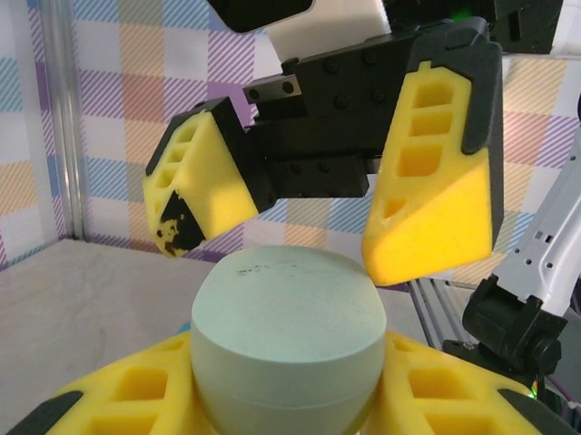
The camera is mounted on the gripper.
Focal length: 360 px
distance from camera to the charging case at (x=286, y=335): 5.9 centimetres.
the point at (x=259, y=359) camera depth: 5.5 centimetres.
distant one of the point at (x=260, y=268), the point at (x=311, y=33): The point at (x=311, y=33).
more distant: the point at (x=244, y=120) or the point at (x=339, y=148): The point at (x=244, y=120).
